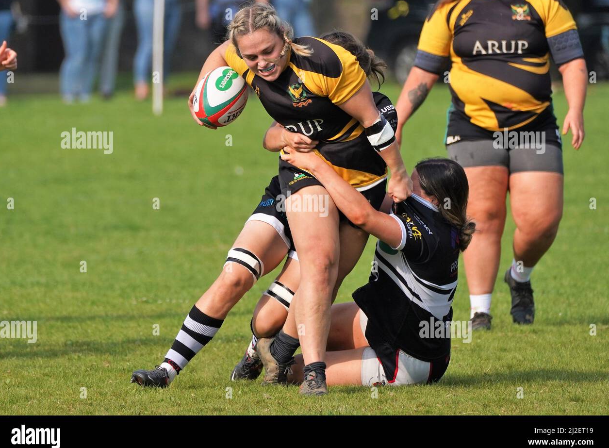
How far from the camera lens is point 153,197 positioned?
40.9 feet

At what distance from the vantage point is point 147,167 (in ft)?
46.5

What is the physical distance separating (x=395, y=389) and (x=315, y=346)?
0.52 metres

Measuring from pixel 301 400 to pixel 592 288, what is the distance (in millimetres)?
4020

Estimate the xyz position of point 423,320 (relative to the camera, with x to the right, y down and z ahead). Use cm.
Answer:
(63, 51, 525)

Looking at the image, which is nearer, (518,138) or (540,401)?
(540,401)

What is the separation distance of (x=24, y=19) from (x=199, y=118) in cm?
1836

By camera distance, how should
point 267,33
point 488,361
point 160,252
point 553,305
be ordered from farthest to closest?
point 160,252, point 553,305, point 488,361, point 267,33

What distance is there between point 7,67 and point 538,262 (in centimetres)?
539

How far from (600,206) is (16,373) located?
809 centimetres

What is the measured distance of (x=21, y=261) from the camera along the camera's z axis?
30.8 feet

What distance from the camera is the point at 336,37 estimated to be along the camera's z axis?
5.28m

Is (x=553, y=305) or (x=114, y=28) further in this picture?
(x=114, y=28)

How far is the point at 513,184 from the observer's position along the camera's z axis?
22.6 feet

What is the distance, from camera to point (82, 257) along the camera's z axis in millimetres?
9619

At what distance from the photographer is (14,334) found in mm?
6771

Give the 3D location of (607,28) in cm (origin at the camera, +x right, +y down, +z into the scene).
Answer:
(603, -388, 1976)

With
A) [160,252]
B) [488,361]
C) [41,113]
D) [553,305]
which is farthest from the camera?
[41,113]

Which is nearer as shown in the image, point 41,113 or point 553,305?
point 553,305

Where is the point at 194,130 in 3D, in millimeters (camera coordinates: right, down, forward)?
(-1818, -1544, 16438)

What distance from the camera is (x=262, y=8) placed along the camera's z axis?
194 inches

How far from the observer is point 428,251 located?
5.13m

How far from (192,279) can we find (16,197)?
456 cm
